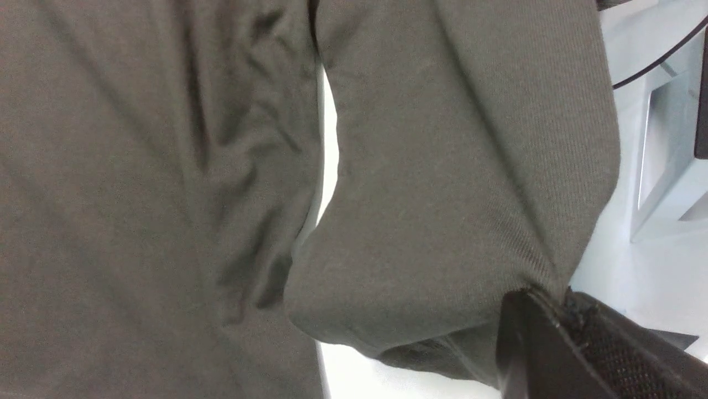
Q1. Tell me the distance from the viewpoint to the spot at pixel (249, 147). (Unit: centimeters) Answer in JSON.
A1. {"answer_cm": 28.6}

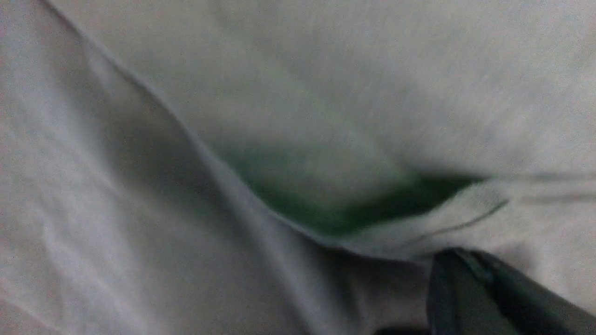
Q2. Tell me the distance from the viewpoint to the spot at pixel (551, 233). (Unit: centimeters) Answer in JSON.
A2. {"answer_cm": 13.4}

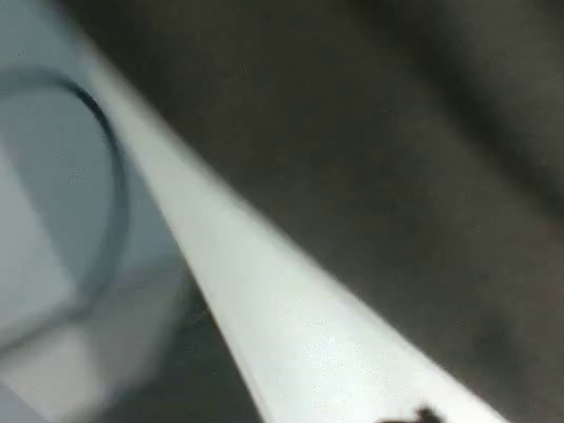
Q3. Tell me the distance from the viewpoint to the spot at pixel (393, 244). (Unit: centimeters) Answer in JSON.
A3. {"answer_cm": 19.2}

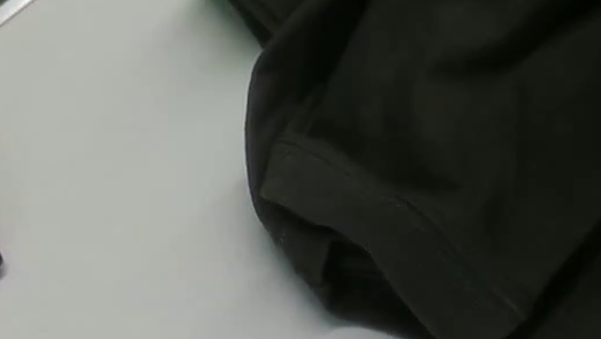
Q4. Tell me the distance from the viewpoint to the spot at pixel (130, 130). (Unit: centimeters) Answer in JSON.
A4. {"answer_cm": 42.0}

